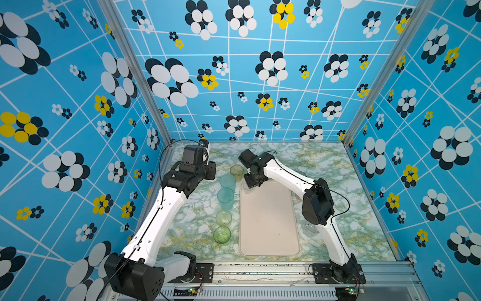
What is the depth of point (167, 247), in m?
0.825
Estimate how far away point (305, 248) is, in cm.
81.7
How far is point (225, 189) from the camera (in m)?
0.887
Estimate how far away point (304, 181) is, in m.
0.587
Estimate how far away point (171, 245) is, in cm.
82.8
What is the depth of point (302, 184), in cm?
58.1
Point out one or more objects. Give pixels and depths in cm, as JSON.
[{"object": "bright green plastic cup", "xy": [222, 234], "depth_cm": 85.3}, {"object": "pale green plastic cup", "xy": [223, 217], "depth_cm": 89.7}]
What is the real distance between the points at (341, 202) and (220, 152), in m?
0.740
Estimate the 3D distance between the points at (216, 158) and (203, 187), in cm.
21.2
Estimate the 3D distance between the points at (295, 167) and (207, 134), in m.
0.610
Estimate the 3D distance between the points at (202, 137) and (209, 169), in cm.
62.0
